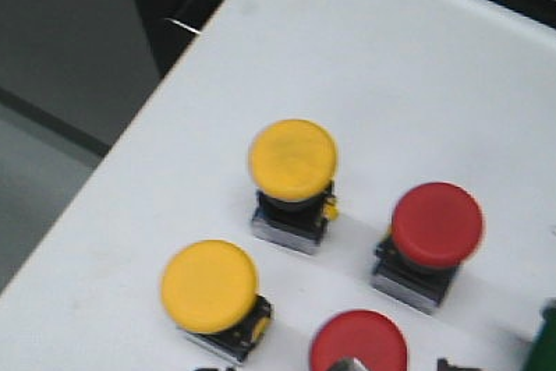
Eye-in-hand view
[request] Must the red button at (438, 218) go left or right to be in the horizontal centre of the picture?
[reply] left
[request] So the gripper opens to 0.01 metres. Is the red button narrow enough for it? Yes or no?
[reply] no
